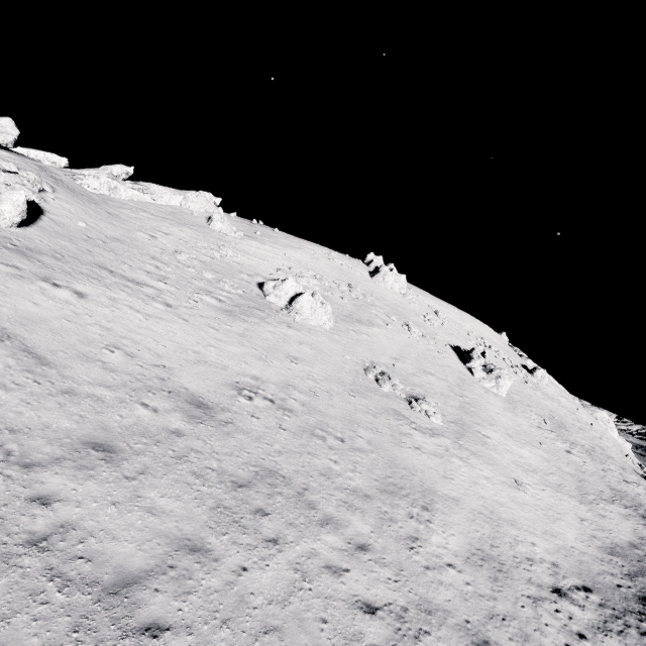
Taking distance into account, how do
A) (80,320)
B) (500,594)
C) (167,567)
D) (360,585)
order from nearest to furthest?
(167,567) → (360,585) → (500,594) → (80,320)

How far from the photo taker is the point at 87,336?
567 inches

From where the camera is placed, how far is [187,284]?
24.8 meters

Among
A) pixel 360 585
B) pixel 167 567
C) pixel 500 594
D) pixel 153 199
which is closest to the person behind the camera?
pixel 167 567

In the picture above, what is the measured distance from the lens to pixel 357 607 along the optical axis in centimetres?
922

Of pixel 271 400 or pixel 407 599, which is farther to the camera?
pixel 271 400

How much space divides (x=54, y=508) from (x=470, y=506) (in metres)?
17.5

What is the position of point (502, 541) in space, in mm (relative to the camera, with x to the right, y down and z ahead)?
(8550, 10429, 15414)

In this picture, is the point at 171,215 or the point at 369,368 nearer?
the point at 369,368

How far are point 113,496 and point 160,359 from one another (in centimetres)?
742

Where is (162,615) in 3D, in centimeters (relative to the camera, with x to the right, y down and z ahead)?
(-352, 639, 706)

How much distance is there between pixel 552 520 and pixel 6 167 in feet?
146

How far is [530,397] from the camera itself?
44344 millimetres

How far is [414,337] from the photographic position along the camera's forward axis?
130 feet

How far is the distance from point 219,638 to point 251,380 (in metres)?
11.1

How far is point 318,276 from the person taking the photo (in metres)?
41.4

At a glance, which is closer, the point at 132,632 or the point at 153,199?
the point at 132,632

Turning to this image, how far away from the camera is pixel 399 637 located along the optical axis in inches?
353

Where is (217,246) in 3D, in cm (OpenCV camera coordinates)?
(-1194, -863, 3656)

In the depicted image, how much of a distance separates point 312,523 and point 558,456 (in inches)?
1141

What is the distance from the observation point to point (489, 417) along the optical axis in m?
29.7

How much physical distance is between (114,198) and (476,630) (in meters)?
48.1

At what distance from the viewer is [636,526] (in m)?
22.9
